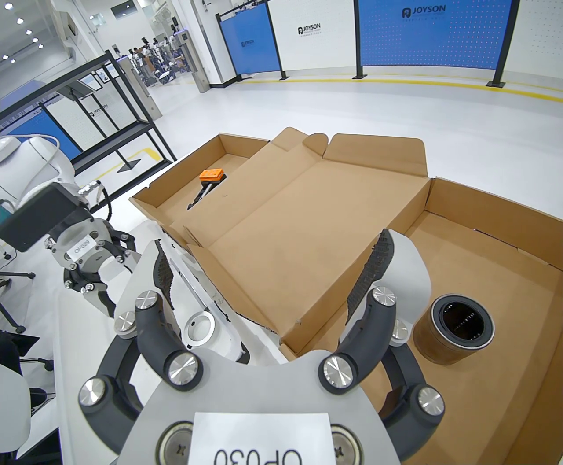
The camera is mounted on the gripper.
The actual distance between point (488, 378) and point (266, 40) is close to 4.07 m.
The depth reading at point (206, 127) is 2.94 m.
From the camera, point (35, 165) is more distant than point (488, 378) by 0.08 m.
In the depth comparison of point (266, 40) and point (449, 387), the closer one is point (449, 387).
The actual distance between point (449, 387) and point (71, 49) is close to 7.05 m.
